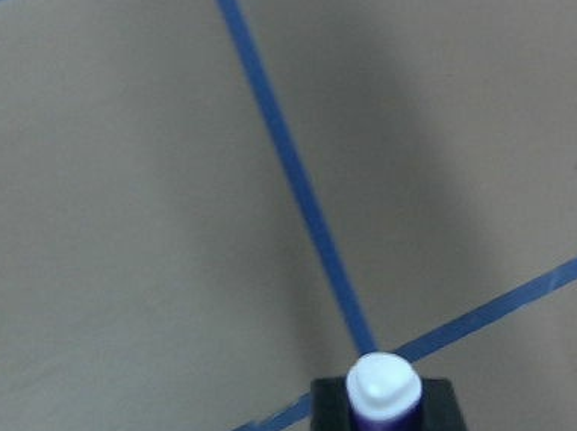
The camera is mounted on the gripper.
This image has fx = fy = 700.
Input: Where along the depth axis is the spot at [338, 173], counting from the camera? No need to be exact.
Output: roughly 14in
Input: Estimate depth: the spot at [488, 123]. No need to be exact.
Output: roughly 15in
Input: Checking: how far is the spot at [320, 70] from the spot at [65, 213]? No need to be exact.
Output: roughly 6in
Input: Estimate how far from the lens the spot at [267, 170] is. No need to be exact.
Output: roughly 14in
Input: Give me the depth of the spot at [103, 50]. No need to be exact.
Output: roughly 14in
